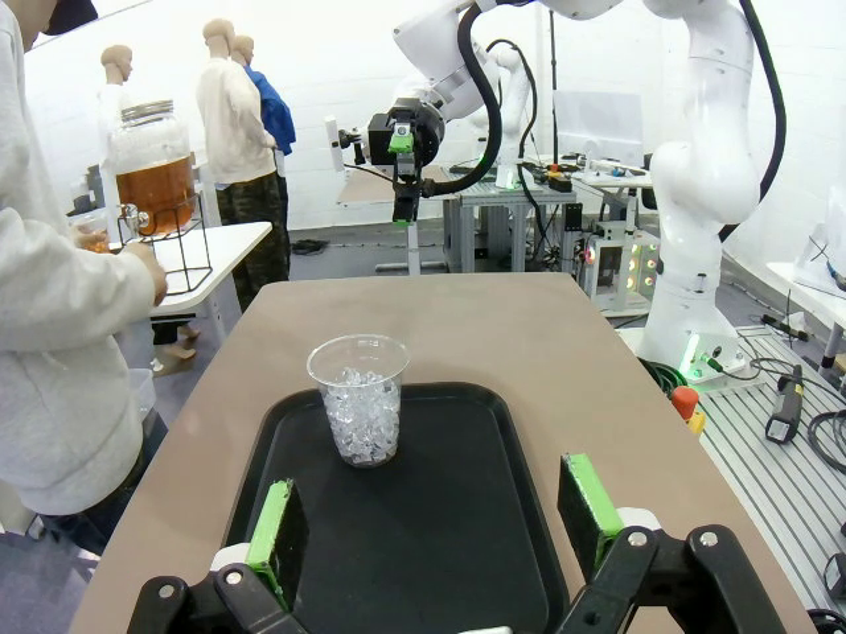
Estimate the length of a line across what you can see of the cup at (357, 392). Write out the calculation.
Actual span ≈ 12.7 cm
Opposite edges: (357, 334), (357, 466)
Span in pixels = 466 - 334 = 132 px
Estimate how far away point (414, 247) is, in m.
2.43
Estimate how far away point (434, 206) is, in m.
3.69
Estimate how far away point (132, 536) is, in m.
0.36
